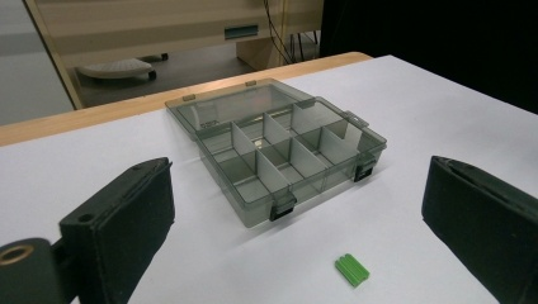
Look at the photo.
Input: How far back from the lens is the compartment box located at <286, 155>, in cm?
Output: Around 33.8 centimetres.
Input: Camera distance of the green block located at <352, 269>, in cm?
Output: Around 24.3 centimetres.
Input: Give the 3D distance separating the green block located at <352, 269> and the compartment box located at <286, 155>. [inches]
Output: Around 5.8 inches.
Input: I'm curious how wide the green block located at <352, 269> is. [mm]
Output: Around 19 millimetres.
